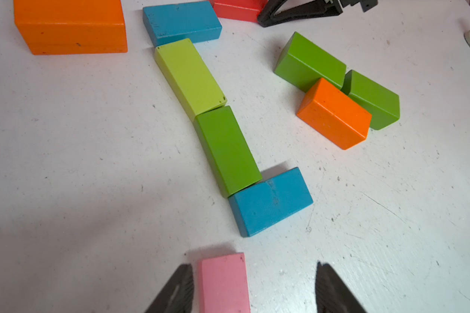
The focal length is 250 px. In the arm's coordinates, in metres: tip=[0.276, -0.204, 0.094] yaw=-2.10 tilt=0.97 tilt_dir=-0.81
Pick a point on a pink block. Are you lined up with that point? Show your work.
Pink block: pixel (224, 303)
Where the gripper would land if lowered vertically: (210, 273)
Gap right in the picture ≈ 0.009 m
Gap up in the picture ≈ -0.016 m
Picture right, in the arm's axes = (cos(yaw), sin(yaw)) = (cos(-2.10), sin(-2.10)) = (-0.505, -0.863)
Picture up, in the arm's axes = (-sin(yaw), cos(yaw)) = (0.863, -0.505)
Move = gap right × picture right + gap up × picture up = 0.009 × (-0.505, -0.863) + (-0.016) × (0.863, -0.505) = (-0.018, 0.000) m
New position = tip + move = (0.276, -0.204) + (-0.018, 0.000) = (0.258, -0.204) m
Distance to move = √((-0.018)² + 0.000²) = 0.018 m
Lined up (within 0.02 m)? 0.018 < 0.02, so yes
